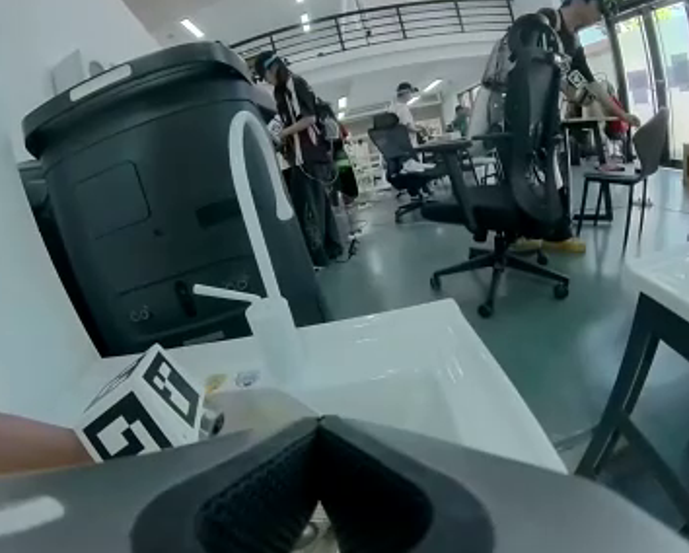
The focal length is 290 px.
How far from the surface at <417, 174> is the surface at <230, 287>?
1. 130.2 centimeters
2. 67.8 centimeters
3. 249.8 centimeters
3
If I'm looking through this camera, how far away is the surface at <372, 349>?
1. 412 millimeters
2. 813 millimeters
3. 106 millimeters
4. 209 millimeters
1
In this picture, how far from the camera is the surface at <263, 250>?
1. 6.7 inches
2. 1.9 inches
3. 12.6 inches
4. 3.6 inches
3
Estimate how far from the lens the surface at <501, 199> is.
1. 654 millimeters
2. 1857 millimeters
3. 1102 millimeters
3
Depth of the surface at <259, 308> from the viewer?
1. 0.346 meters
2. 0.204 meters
1
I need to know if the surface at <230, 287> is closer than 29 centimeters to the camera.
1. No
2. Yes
1
